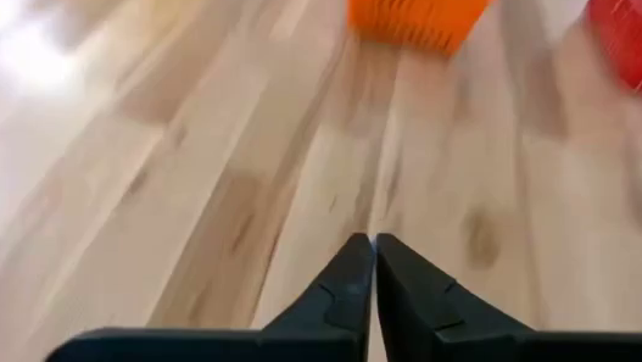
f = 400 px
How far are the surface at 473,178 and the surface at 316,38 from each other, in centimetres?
Straight line: 16.7 centimetres.

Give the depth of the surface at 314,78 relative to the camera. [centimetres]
That's 28.7 centimetres.

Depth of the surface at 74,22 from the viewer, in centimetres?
That's 29.9 centimetres.

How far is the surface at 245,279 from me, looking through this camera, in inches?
Looks like 7.6 inches.

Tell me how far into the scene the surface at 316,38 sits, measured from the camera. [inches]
Depth: 12.5 inches.

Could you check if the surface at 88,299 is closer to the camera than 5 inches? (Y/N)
N

